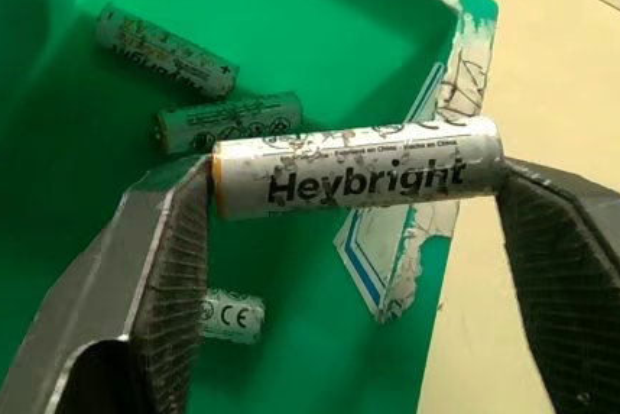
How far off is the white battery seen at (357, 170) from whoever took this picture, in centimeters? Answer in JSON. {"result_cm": 9.8}
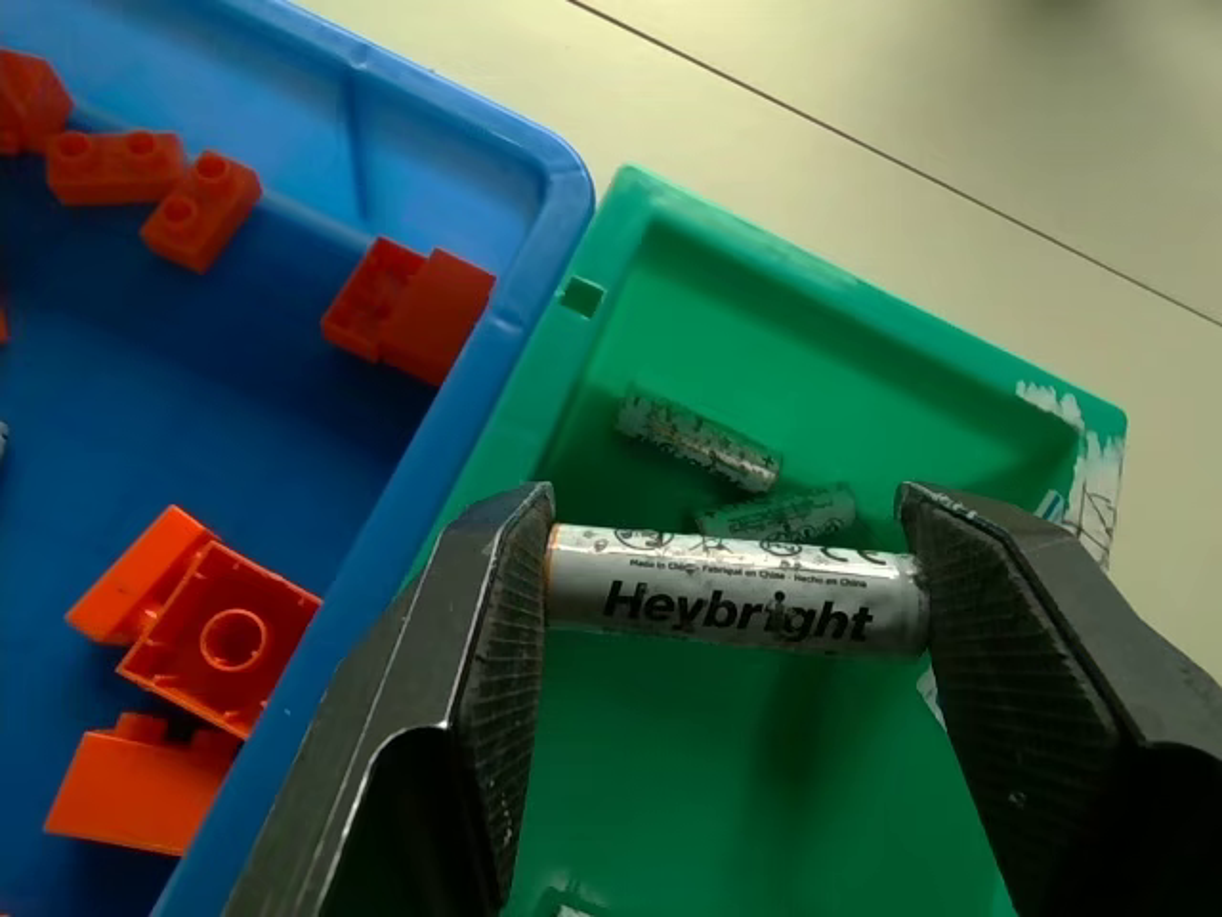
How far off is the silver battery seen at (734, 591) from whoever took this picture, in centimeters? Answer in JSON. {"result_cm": 9.3}
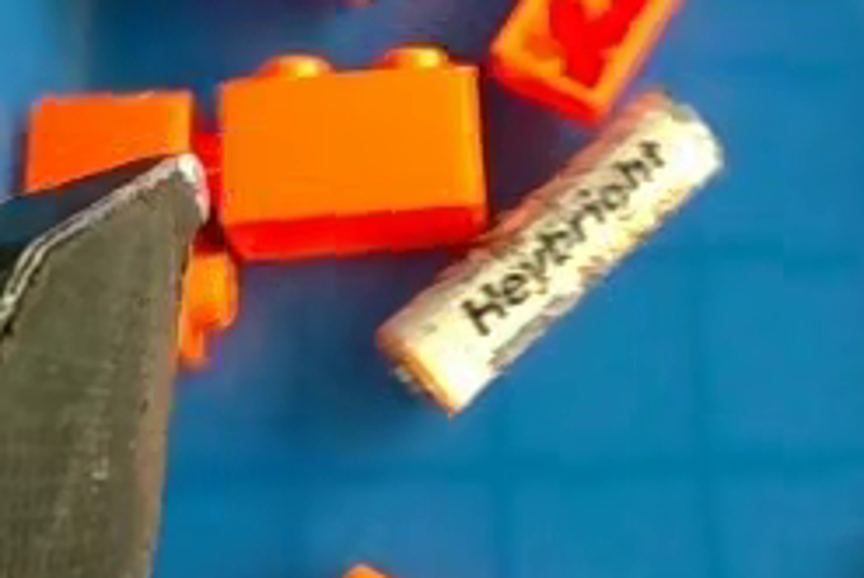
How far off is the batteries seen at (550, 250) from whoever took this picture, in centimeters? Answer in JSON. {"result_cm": 16.4}
